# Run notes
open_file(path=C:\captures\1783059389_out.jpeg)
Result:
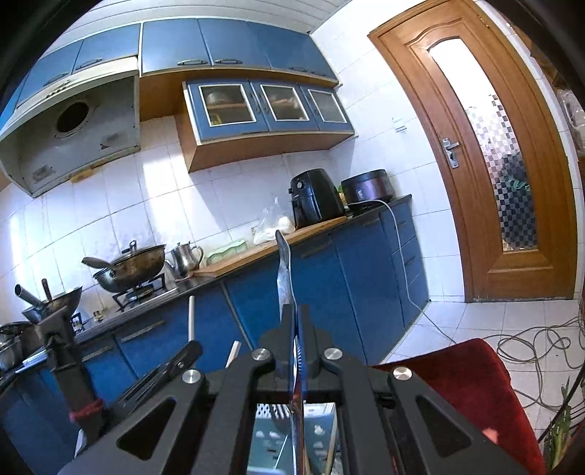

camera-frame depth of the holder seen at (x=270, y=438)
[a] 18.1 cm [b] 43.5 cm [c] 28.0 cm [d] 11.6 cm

a

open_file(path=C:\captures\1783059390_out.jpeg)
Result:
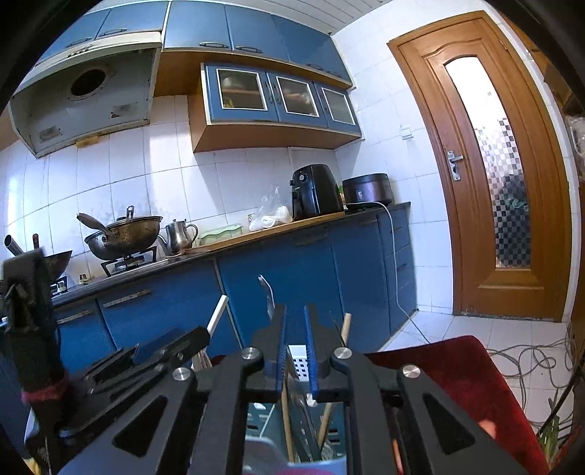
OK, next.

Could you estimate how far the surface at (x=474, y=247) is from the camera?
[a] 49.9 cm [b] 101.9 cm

b

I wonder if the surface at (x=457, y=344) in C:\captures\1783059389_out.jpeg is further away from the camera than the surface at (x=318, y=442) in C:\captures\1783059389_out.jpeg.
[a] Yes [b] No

a

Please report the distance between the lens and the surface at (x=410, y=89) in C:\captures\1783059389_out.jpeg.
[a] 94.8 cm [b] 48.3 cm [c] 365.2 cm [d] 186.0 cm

a

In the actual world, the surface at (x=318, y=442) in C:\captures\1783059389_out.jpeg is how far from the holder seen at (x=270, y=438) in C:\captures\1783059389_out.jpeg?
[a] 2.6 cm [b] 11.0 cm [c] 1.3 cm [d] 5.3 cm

d

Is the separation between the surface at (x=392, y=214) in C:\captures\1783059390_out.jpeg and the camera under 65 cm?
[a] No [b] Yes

a

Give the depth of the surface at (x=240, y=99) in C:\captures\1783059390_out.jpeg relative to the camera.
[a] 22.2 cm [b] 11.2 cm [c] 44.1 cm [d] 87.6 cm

d

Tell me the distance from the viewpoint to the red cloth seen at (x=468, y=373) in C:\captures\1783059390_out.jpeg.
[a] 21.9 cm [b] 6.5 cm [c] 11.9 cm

a

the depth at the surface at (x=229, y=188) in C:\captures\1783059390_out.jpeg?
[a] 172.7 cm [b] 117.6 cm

b

